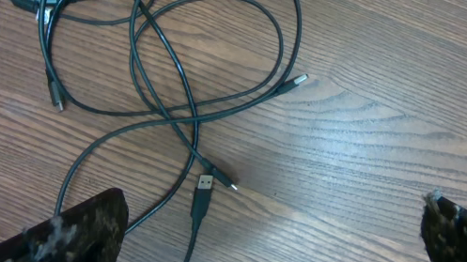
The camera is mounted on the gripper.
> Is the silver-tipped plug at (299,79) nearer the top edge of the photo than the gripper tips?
Yes.
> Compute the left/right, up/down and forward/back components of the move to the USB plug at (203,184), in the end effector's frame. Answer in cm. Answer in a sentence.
In gripper coordinates, the offset from the fingertips to the USB plug at (203,184) is 7 cm left, 11 cm down and 14 cm forward.
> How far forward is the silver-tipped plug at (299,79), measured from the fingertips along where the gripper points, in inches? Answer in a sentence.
Looking down the gripper's axis, the fingertips are behind the silver-tipped plug at (299,79) by 8 in.
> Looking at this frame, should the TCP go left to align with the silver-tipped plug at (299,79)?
No.
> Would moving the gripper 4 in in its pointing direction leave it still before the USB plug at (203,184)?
Yes.
